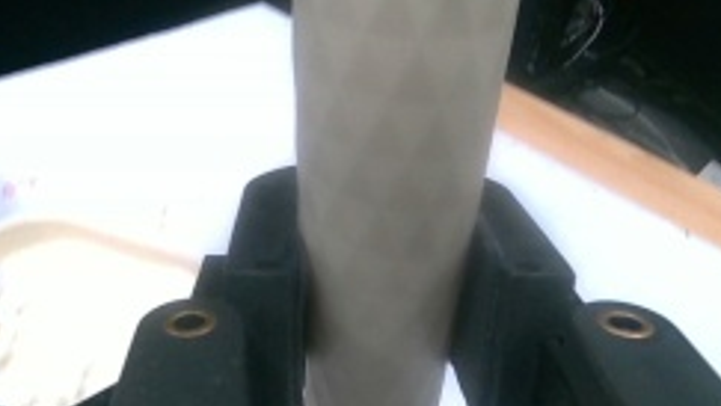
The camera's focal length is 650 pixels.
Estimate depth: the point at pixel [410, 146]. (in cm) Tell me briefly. Around 7.1cm.
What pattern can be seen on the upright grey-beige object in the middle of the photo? It has a faint geometric pattern of triangles or diamonds.
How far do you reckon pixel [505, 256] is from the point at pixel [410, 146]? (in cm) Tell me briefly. Close to 2.0cm.
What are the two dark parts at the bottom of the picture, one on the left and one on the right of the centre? They are the fingers of a gripper.
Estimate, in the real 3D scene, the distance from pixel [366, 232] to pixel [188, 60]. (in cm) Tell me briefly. Straight line: 44.3cm.
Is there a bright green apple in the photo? No
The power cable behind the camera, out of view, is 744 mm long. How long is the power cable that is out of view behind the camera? The power cable is 744 mm long.
